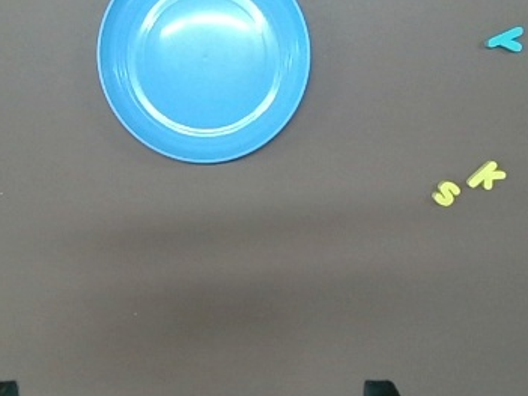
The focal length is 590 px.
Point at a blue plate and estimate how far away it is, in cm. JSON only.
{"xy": [203, 38], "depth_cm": 55.6}
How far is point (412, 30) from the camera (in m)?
0.555
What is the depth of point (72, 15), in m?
0.560
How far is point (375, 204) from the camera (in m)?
0.581
